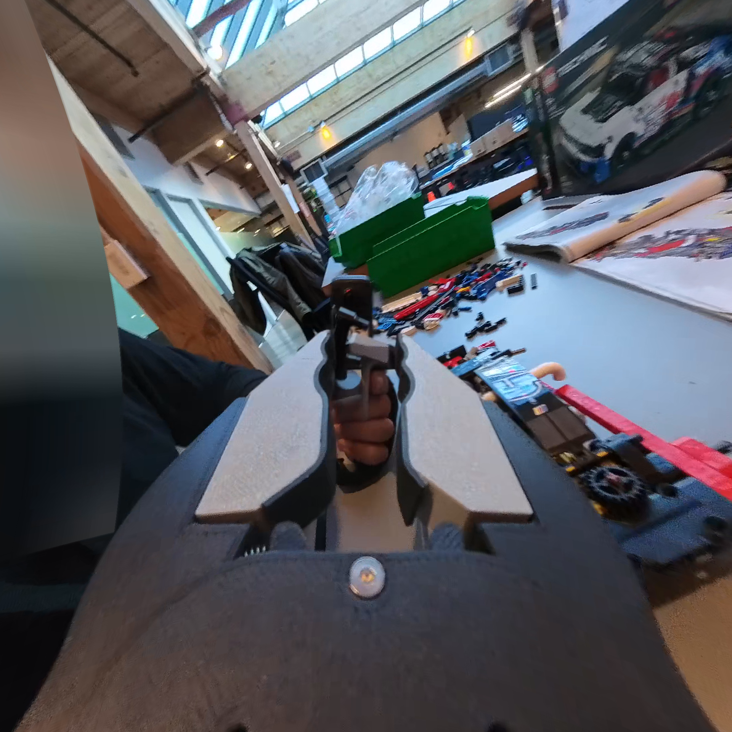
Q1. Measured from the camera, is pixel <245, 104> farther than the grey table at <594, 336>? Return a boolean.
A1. true

